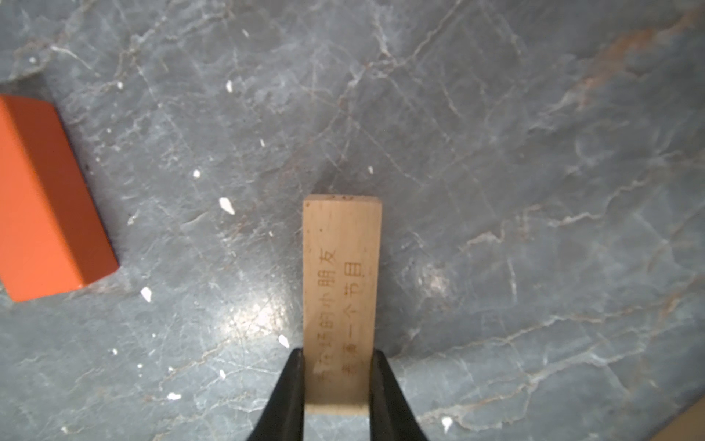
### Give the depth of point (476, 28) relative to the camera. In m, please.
About 0.080 m

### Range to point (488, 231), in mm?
About 94 mm

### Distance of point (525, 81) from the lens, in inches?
About 3.3 in

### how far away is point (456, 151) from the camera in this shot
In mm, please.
About 88 mm

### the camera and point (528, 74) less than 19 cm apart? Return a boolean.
True

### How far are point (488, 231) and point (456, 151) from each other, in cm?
About 3.1 cm

